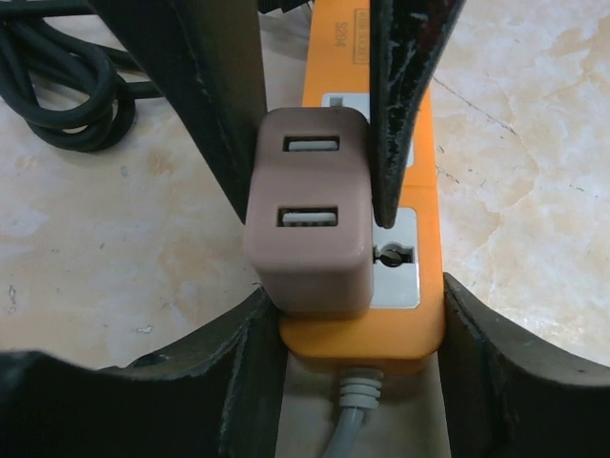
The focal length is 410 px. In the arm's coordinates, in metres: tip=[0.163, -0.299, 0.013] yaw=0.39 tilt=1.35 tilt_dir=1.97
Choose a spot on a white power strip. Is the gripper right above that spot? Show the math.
White power strip: at (396, 281)
Going straight down, the gripper lands at: (363, 282)
Gap right in the picture ≈ 0.010 m
Gap up in the picture ≈ -0.010 m
Picture right, in the arm's axes = (cos(yaw), sin(yaw)) = (cos(0.39), sin(0.39)) = (0.925, 0.380)
Picture up, in the arm's axes = (-sin(yaw), cos(yaw)) = (-0.380, 0.925)
Move = gap right * picture right + gap up * picture up = 0.010 * (0.925, 0.380) + (-0.010) * (-0.380, 0.925) = (0.013, -0.005) m
Goal = tip + move = (0.163, -0.299) + (0.013, -0.005) = (0.176, -0.304) m
Length of the move = sqrt(0.013^2 + (-0.005)^2) = 0.014 m
Lined up (within 0.02 m)? 0.014 < 0.02, so yes
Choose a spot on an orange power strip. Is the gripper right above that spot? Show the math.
Orange power strip: at (385, 341)
Going straight down, the gripper lands at: (363, 282)
Gap right in the picture ≈ 0.006 m
Gap up in the picture ≈ -0.026 m
Picture right, in the arm's axes = (cos(yaw), sin(yaw)) = (cos(0.39), sin(0.39)) = (0.925, 0.380)
Picture up, in the arm's axes = (-sin(yaw), cos(yaw)) = (-0.380, 0.925)
Move = gap right * picture right + gap up * picture up = 0.006 * (0.925, 0.380) + (-0.026) * (-0.380, 0.925) = (0.015, -0.022) m
Goal = tip + move = (0.163, -0.299) + (0.015, -0.022) = (0.178, -0.321) m
Length of the move = sqrt(0.015^2 + (-0.022)^2) = 0.027 m
Lined up (within 0.02 m)? 0.027 >= 0.02, so no
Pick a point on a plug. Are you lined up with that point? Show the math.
Plug: at (310, 214)
Going straight down, the gripper lands at: (363, 282)
Gap right in the picture ≈ -0.010 m
Gap up in the picture ≈ -0.010 m (measured in the arm's xy plane; from this camera angle, the point appears above the landing spot)
Picture right, in the arm's axes = (cos(yaw), sin(yaw)) = (cos(0.39), sin(0.39)) = (0.925, 0.380)
Picture up, in the arm's axes = (-sin(yaw), cos(yaw)) = (-0.380, 0.925)
Move = gap right * picture right + gap up * picture up = -0.010 * (0.925, 0.380) + (-0.010) * (-0.380, 0.925) = (-0.005, -0.013) m
Goal = tip + move = (0.163, -0.299) + (-0.005, -0.013) = (0.158, -0.312) m
Length of the move = sqrt((-0.005)^2 + (-0.013)^2) = 0.014 m
Lined up (within 0.02 m)? 0.014 < 0.02, so yes
